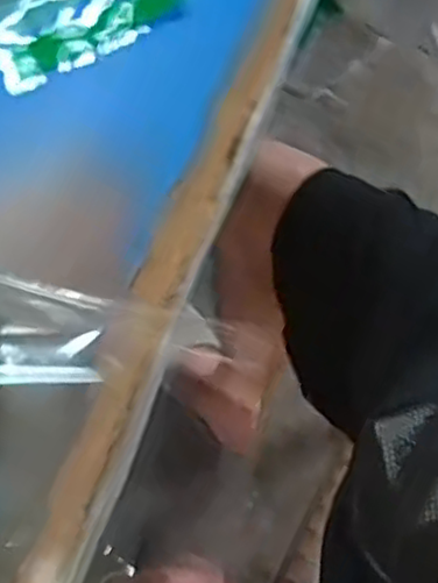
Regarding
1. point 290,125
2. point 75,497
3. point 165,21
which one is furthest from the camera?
point 290,125

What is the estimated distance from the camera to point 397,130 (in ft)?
4.04

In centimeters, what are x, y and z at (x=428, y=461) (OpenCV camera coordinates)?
(13.5, 11.0, 51.0)

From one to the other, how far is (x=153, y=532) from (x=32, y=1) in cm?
78.7

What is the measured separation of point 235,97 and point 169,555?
30.35 inches

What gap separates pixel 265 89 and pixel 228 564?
2.598 feet

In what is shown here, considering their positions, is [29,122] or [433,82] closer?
[29,122]

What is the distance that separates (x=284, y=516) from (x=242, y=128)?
73.3 cm

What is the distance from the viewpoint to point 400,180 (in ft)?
4.05

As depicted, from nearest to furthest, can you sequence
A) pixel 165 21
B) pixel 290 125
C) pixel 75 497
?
pixel 75 497
pixel 165 21
pixel 290 125

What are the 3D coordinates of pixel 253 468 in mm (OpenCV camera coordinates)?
(49, 253, 1119)

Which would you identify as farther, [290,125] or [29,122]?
[290,125]

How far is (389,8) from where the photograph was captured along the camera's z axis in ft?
4.15

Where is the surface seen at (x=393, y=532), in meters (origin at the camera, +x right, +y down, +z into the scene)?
(0.115, 0.160, 0.520)

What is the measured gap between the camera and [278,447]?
1.11 metres

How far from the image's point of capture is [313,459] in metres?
1.04

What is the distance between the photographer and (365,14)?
1.26 m

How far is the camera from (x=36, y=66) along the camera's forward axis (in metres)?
0.42

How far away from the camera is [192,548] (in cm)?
106.3

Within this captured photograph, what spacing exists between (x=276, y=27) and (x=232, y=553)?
802 millimetres

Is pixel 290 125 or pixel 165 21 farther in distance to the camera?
pixel 290 125

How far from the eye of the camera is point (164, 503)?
107.3 centimetres

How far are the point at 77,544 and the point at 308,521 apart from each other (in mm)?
352
